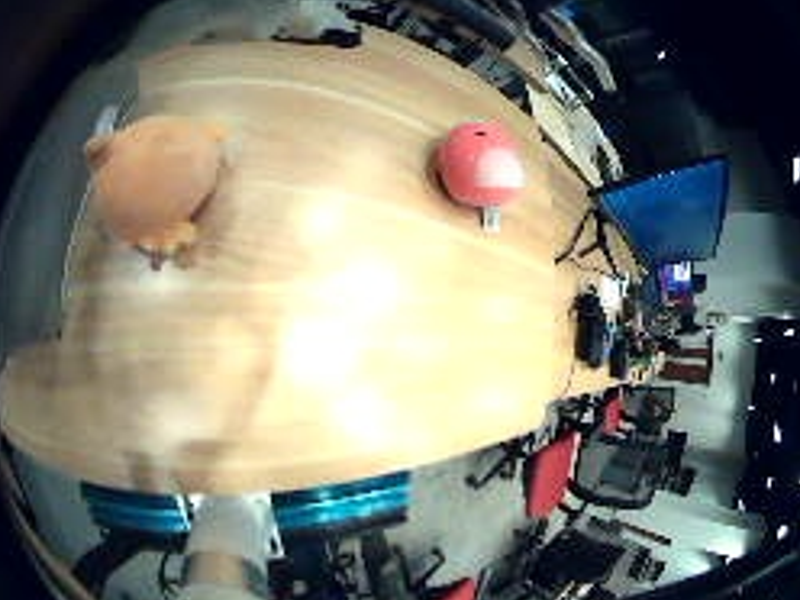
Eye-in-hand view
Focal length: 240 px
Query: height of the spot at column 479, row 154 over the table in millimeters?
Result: Approximately 77mm
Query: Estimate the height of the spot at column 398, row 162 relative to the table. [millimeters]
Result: Approximately 0mm
